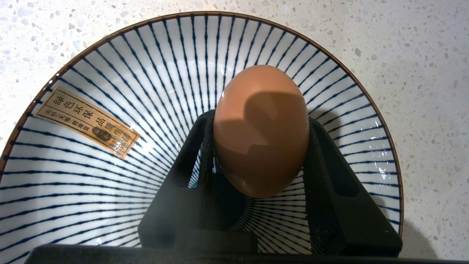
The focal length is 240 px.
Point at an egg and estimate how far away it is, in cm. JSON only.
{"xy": [262, 128], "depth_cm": 8.8}
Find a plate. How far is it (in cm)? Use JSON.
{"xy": [109, 73], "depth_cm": 10.9}
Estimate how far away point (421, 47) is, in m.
0.16
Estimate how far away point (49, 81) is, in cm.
9.6
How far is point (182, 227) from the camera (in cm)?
6.5
